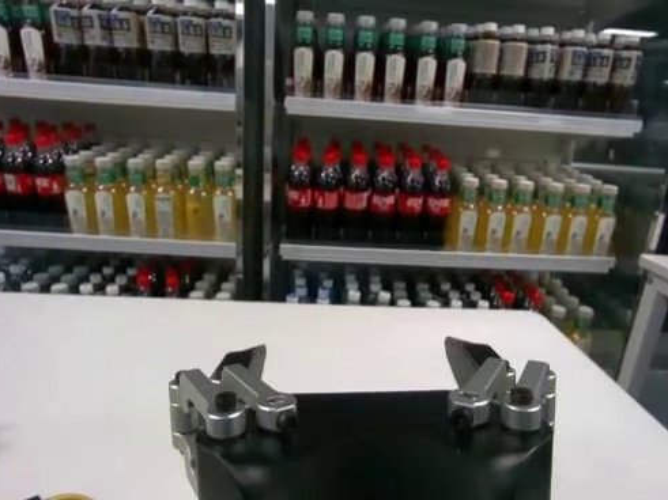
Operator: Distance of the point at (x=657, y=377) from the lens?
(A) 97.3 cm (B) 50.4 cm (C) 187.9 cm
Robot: C
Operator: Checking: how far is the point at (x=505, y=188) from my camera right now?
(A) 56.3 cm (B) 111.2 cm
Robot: B
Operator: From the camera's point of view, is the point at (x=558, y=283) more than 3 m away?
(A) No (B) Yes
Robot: A
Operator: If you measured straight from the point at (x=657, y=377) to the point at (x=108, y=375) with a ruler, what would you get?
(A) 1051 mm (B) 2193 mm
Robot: B
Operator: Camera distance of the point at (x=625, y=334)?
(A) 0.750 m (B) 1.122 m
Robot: B
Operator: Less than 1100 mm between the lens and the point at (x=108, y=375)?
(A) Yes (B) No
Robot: A
